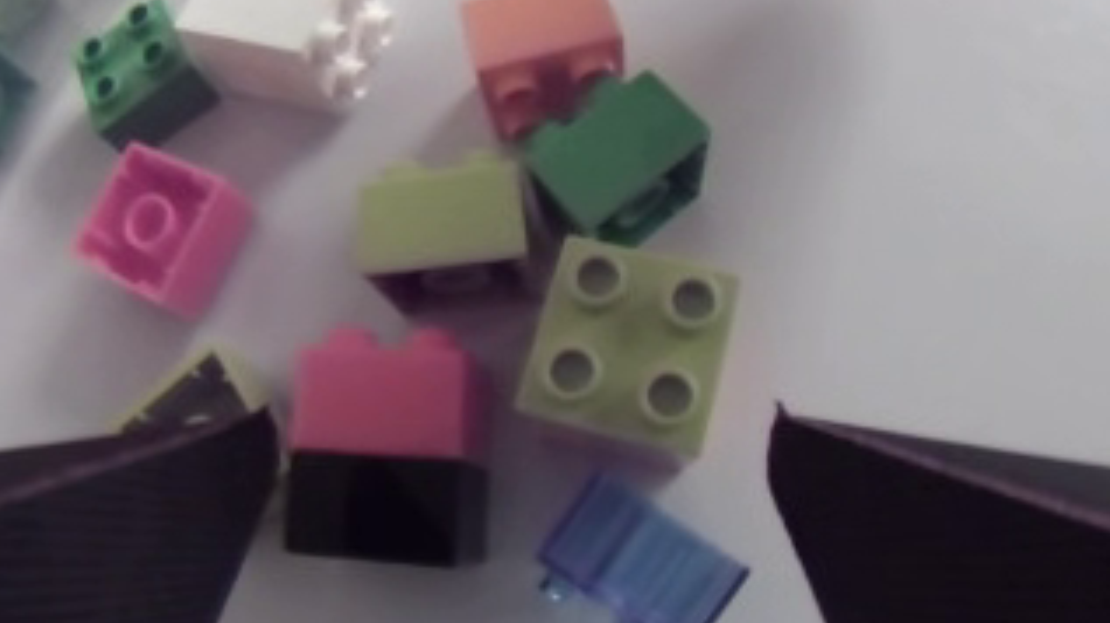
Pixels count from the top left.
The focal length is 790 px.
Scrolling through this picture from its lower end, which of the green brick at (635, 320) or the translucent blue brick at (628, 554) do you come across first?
the translucent blue brick
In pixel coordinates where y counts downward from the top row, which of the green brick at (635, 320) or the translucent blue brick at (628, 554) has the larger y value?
the translucent blue brick
